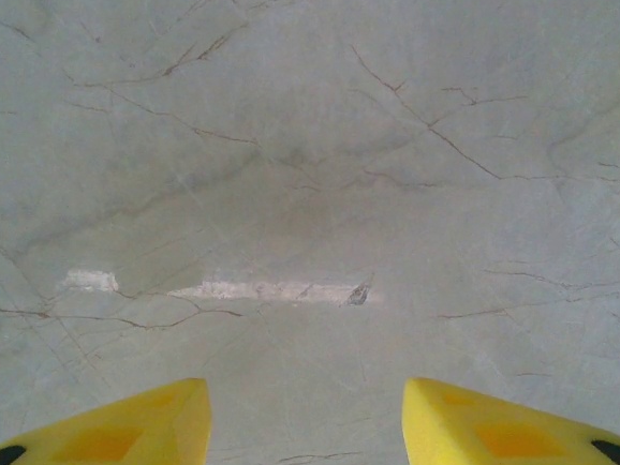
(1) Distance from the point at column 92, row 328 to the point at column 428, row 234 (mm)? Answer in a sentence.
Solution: Measured in 3D, the distance from the point at column 428, row 234 to the point at column 92, row 328 is 100 millimeters.
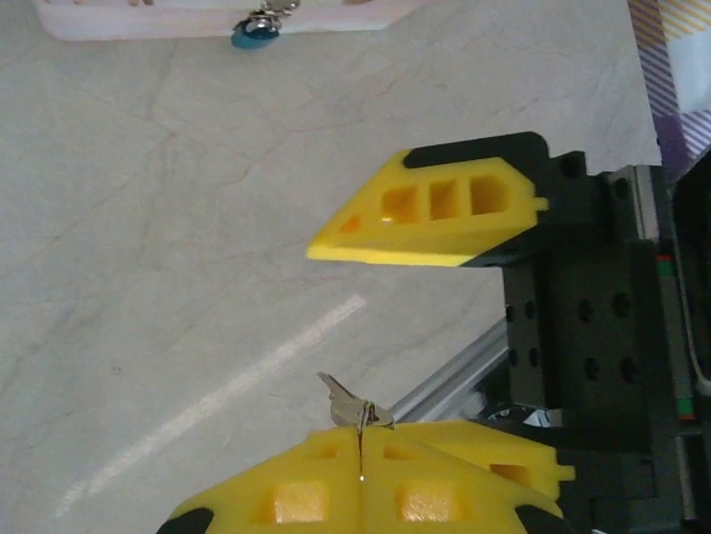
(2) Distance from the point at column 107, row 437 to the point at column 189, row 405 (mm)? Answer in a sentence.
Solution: Measured in 3D, the distance from the point at column 189, row 405 to the point at column 107, row 437 is 55 millimeters.
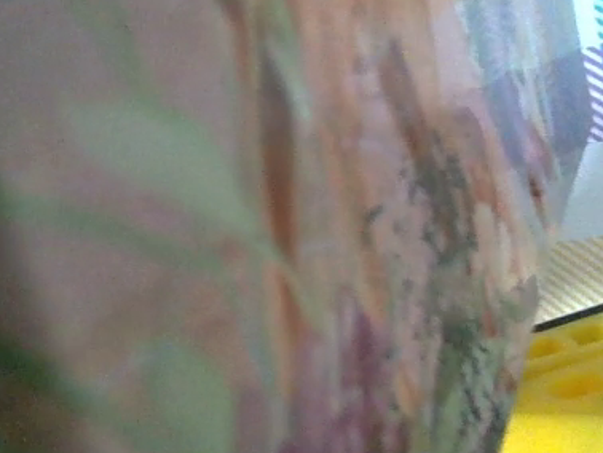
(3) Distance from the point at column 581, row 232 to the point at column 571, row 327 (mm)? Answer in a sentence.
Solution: Measured in 3D, the distance from the point at column 571, row 327 to the point at column 581, row 232 is 511 millimeters.
